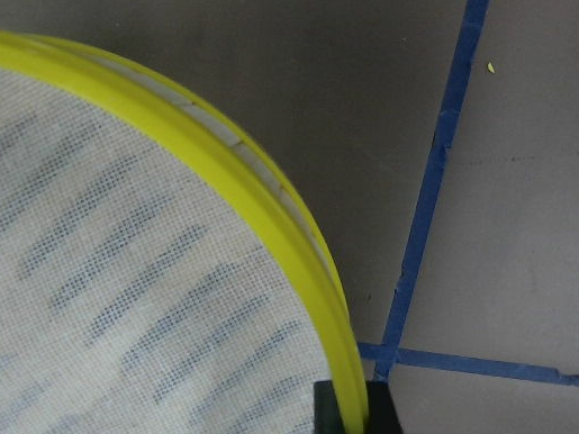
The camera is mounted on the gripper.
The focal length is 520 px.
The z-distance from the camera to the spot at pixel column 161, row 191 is 184mm.
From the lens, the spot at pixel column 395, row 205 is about 266mm away.
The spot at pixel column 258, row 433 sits 196mm from the camera.
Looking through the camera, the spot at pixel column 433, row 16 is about 240mm away.
